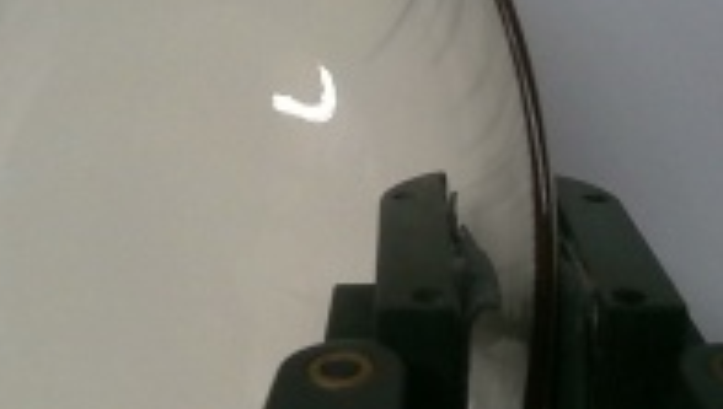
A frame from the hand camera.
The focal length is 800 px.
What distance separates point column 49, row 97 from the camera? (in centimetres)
17.2cm
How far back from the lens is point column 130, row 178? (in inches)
6.4in
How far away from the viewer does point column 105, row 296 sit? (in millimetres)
161mm
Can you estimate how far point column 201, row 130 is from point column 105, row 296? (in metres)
0.039m
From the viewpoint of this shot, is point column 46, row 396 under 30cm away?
yes
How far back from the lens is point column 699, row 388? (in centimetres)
6.4cm
